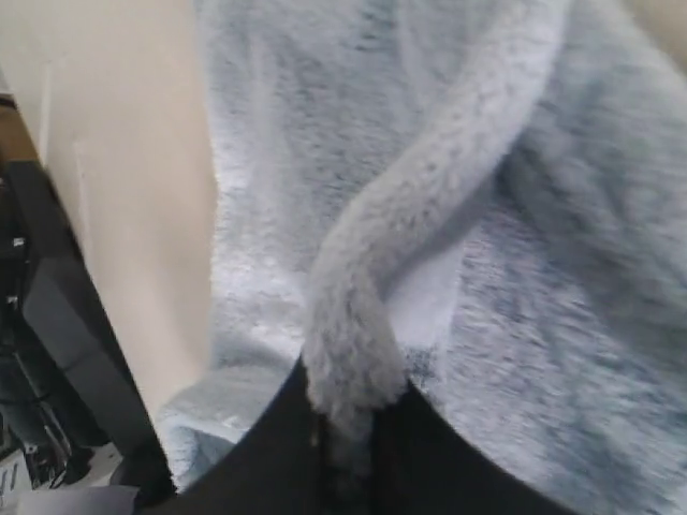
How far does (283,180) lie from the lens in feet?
0.58

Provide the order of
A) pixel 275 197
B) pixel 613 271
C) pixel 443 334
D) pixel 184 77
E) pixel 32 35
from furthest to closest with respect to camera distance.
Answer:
pixel 32 35 → pixel 184 77 → pixel 275 197 → pixel 443 334 → pixel 613 271

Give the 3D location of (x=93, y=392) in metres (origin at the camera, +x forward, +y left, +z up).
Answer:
(0.493, 0.229, -0.144)

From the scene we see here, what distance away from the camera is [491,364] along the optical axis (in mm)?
136

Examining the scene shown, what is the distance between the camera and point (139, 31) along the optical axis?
0.947 feet

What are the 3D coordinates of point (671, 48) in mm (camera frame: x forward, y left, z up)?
(98, -60, 34)

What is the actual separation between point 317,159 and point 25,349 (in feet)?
1.55

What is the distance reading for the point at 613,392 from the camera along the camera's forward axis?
0.372ft

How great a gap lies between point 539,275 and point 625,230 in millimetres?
23

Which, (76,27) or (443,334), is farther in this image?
(76,27)

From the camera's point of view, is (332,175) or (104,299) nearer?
(332,175)

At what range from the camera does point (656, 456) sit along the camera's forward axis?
108 millimetres

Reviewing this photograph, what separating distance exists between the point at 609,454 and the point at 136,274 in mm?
277

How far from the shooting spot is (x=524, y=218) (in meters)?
0.12

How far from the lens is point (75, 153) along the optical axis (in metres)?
0.39

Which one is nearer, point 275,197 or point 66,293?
point 275,197

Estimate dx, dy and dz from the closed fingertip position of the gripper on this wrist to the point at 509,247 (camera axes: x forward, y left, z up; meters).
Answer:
(0.007, -0.041, 0.029)

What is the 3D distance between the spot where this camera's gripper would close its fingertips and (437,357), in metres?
0.04

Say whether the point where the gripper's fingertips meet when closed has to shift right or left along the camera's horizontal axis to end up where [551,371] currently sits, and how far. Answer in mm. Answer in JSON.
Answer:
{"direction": "right", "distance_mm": 50}

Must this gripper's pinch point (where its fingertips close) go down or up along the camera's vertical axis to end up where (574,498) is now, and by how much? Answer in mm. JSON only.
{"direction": "down", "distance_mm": 29}

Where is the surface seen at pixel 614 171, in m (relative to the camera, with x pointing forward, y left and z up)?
(0.106, -0.054, 0.013)

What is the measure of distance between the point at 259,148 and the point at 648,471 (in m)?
0.14

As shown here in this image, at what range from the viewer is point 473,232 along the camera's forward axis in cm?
13.2

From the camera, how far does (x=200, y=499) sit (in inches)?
2.39

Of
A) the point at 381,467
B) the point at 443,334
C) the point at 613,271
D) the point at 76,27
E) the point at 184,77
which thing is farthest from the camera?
the point at 76,27

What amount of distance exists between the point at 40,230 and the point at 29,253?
2.1 cm

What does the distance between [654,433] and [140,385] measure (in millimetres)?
317
